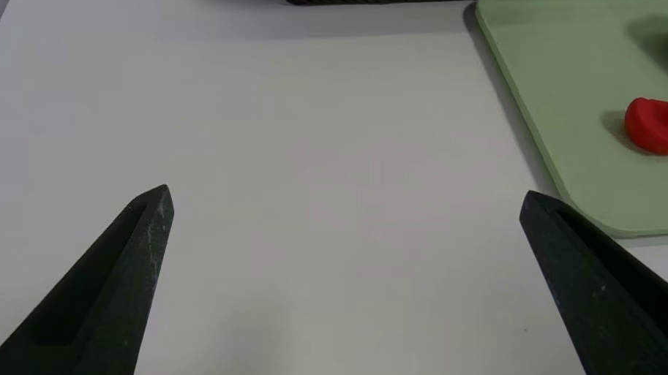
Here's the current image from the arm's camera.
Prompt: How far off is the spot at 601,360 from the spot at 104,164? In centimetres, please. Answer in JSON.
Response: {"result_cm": 31.6}

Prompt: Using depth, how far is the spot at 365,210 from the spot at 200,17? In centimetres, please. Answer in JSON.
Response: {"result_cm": 24.9}

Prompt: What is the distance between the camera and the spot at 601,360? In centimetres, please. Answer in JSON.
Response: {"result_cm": 9.1}

